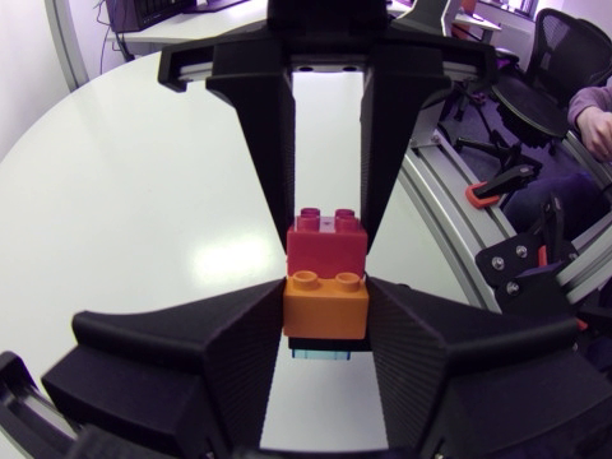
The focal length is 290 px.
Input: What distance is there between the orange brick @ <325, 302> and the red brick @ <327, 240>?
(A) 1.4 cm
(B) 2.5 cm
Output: B
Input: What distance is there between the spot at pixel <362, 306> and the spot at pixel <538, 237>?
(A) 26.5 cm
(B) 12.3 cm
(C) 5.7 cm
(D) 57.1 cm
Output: A
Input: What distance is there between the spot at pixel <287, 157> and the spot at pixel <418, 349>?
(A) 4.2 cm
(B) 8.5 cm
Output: B
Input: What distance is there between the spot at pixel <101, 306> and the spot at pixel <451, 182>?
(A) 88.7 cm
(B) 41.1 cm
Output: B
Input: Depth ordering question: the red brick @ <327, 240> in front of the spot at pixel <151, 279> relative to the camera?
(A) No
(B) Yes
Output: B
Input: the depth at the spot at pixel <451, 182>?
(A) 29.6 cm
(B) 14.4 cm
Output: A
